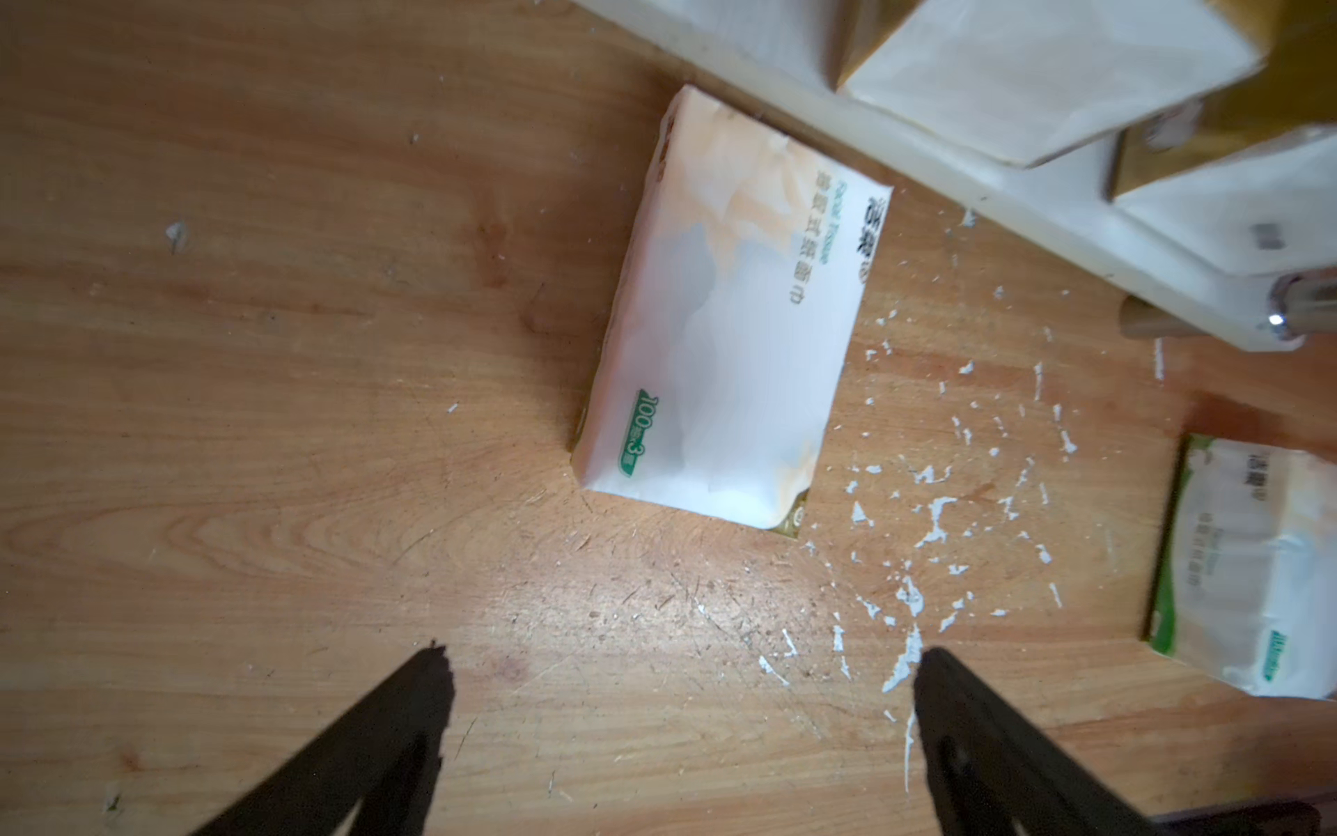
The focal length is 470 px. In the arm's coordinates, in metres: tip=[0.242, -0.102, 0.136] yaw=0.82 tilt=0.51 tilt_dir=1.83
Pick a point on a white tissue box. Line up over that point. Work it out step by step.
White tissue box: at (759, 221)
Spot straight below the gripper: (599, 513)
Offset right in the image ≈ 0.049 m
Offset up in the image ≈ 0.107 m
Image right, in the arm's axes = (cos(yaw), sin(yaw)) = (cos(0.82), sin(0.82)) = (0.682, 0.731)
Image up, in the arm's axes = (-sin(yaw), cos(yaw)) = (-0.731, 0.682)
Move = offset right * image right + offset up * image up = 0.049 * (0.682, 0.731) + 0.107 * (-0.731, 0.682) = (-0.045, 0.109) m
Target = tip + move = (0.242, -0.102) + (-0.045, 0.109) = (0.197, 0.007) m
Distance to move = sqrt((-0.045)^2 + 0.109^2) = 0.118 m
Lined up before the move (within 0.02 m)? 0.118 >= 0.02, so no
